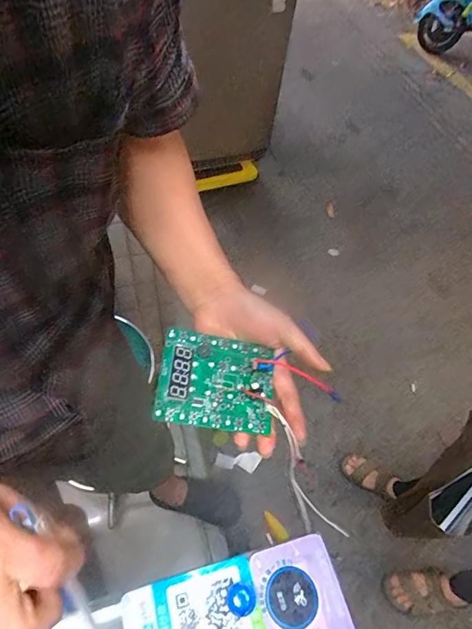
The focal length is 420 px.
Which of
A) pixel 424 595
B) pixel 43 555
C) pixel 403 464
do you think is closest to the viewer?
pixel 43 555

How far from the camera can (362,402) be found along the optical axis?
173.3 centimetres

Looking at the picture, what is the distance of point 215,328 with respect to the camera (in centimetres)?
43.5

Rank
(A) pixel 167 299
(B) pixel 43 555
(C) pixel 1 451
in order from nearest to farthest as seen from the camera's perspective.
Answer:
(B) pixel 43 555 < (C) pixel 1 451 < (A) pixel 167 299

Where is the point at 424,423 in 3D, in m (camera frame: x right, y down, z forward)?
(0.714, 0.412, 1.586)

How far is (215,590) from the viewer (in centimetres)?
41.7

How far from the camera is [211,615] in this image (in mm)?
406

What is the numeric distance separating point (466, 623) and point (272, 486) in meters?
0.674

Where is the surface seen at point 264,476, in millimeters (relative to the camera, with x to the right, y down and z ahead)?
(104, 589, 1526)

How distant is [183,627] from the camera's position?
1.310 ft

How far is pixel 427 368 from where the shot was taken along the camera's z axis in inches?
70.76

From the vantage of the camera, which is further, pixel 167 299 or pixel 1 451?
pixel 167 299

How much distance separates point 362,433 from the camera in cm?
160.6

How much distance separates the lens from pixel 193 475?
4.401 feet

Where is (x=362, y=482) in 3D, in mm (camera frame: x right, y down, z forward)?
(435, 580, 1447)

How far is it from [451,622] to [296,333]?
134.9 centimetres

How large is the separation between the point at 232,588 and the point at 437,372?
1.570 metres

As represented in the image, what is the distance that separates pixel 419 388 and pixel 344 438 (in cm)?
39.9

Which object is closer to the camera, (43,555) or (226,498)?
(43,555)

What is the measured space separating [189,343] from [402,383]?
1.558 meters

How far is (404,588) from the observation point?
1.311 m

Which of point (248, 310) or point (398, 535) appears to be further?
point (398, 535)

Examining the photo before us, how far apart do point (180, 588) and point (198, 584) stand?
1.8 centimetres
